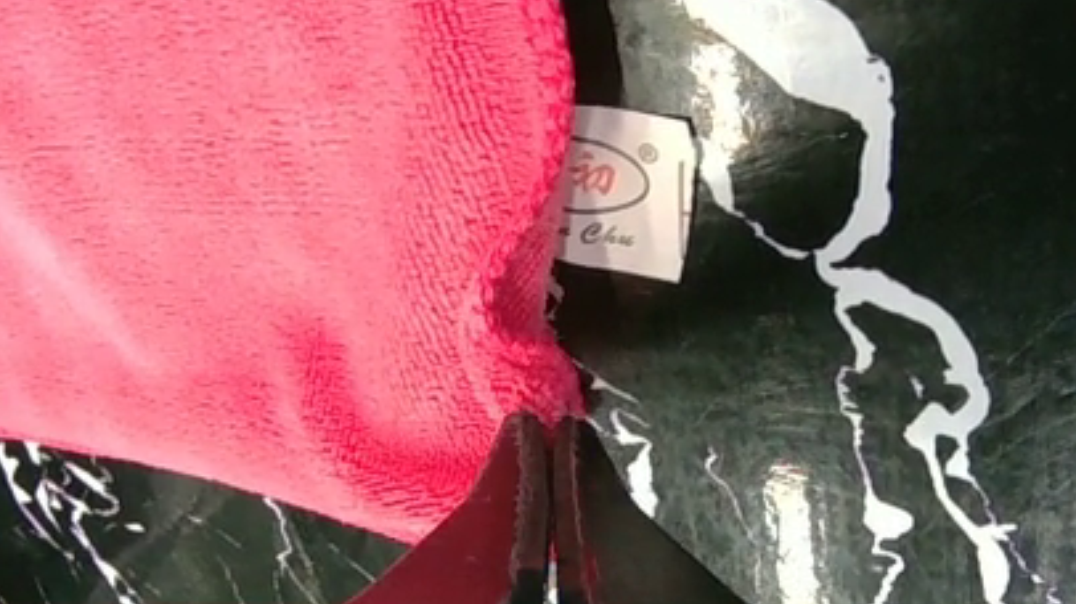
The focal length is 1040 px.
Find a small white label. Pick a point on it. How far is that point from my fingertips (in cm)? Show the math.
Where the fingertips would meet: pixel (552, 446), depth ≈ 14.9 cm
Small white label: pixel (626, 194), depth ≈ 14.1 cm
Ahead = object depth - fingertip depth = 14.1 - 14.9 = -0.8 cm
Right of the fingertips ≈ 1.0 cm
Down from the fingertips ≈ -3.5 cm
Total distance = √(ahead² + right² + down²) = √((-0.8)² + 1.0² + (-3.5)²) = 3.7 cm
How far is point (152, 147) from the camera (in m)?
0.17
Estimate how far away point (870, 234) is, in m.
0.13
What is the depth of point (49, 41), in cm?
16.9
